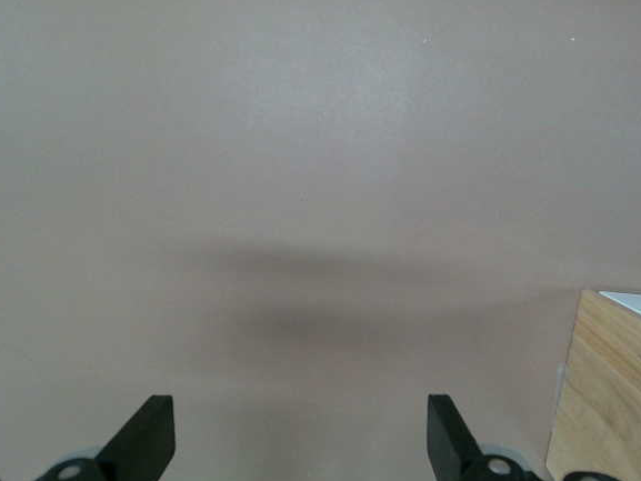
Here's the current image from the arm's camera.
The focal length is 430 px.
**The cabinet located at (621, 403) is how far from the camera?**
450 millimeters

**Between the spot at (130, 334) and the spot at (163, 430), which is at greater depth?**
the spot at (130, 334)

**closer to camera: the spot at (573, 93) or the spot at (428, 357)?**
the spot at (573, 93)

